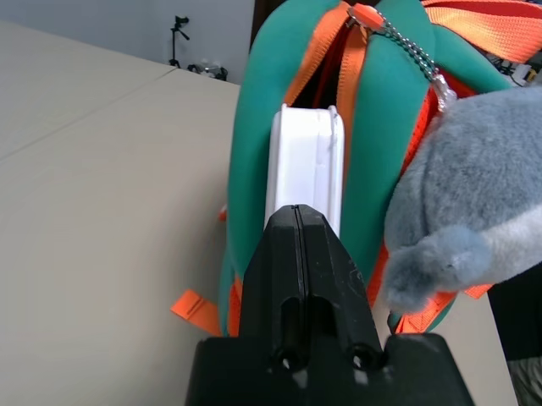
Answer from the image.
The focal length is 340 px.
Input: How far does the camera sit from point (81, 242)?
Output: 0.324 metres
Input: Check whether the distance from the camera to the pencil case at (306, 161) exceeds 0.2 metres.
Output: no
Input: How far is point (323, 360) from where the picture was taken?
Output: 0.061 metres
